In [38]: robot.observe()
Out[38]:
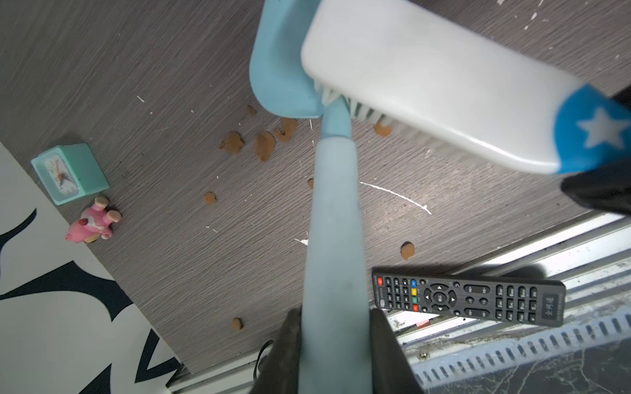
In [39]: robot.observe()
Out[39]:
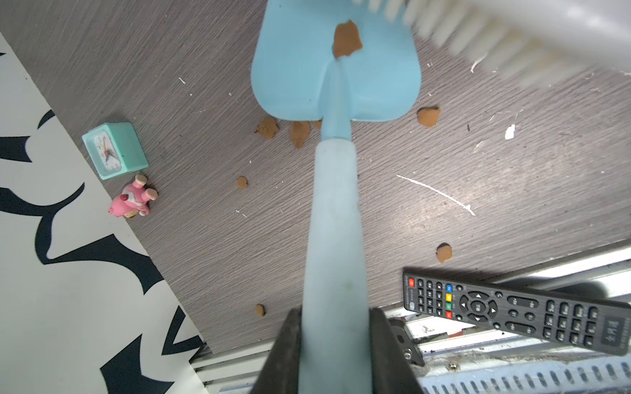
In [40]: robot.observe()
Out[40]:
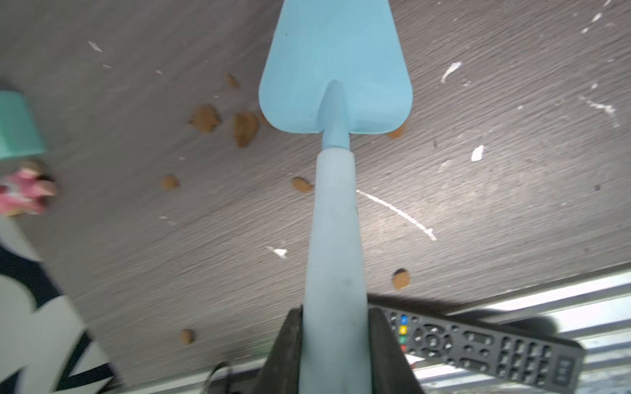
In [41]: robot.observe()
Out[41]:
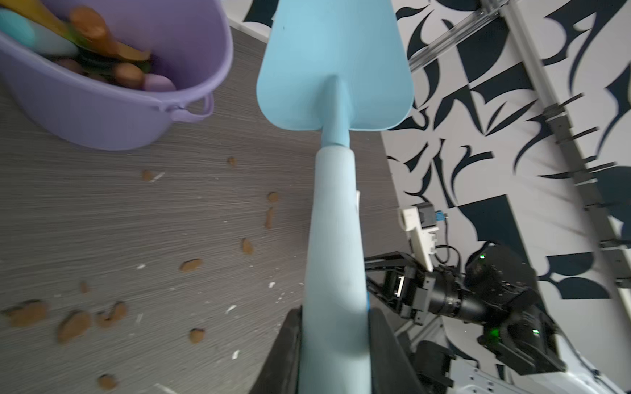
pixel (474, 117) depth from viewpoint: 0.676 metres.
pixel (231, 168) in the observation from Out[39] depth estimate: 0.300 metres.
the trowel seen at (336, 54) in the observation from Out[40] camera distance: 0.113 metres.
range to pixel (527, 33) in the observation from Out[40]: 0.146 metres.
